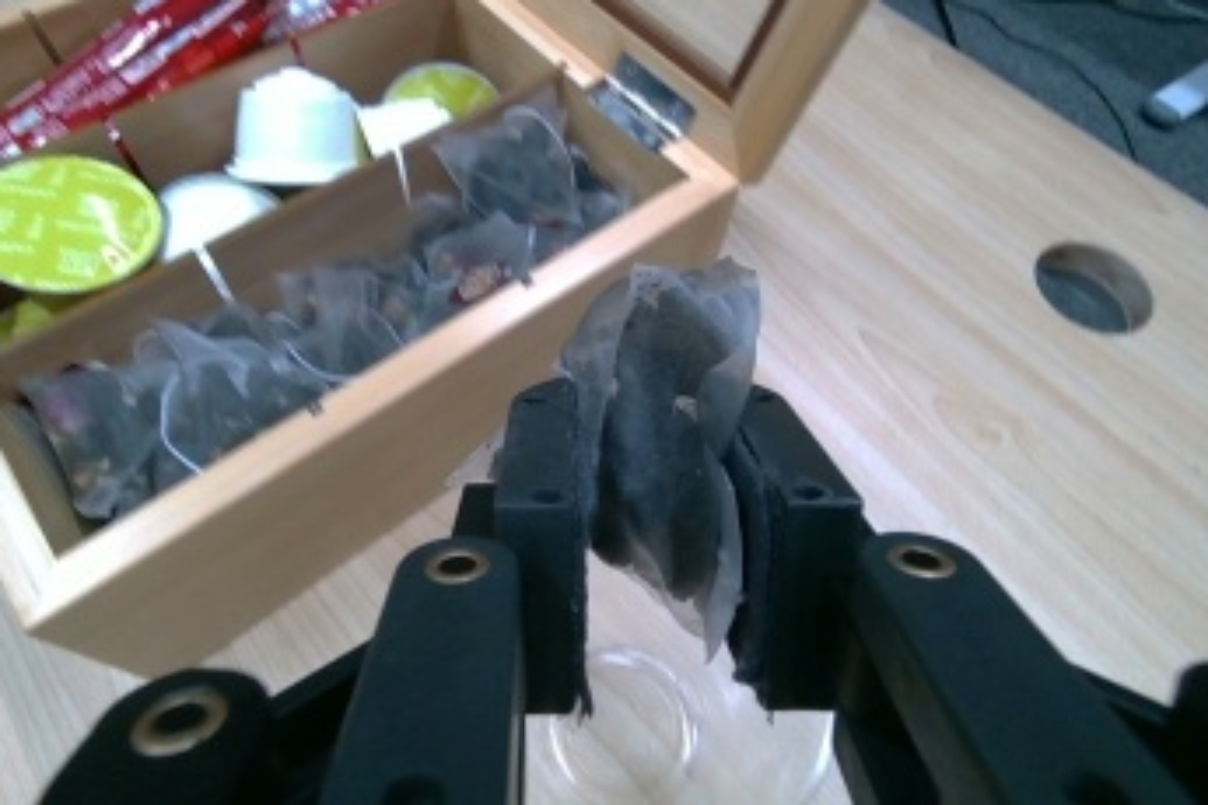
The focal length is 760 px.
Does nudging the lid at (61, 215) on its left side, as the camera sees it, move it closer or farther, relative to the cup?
Closer.

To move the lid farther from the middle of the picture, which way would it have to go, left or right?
Left.

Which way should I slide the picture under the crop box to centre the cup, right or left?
Right.

